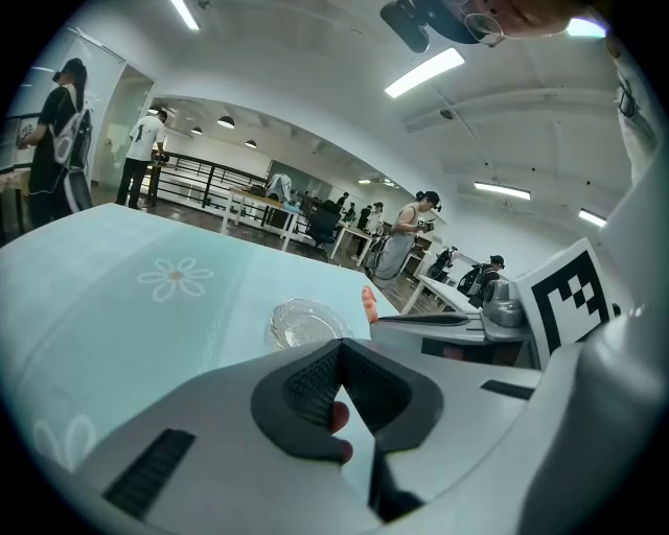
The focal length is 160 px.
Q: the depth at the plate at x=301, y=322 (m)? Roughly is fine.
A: 0.30 meters
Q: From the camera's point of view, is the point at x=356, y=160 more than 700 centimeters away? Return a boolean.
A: False
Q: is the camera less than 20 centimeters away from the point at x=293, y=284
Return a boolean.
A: False
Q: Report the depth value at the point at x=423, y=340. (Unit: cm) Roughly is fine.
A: 11 centimeters
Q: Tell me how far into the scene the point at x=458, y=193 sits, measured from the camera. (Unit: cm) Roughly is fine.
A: 365 centimeters
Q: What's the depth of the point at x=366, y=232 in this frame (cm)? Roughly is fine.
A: 322 centimeters
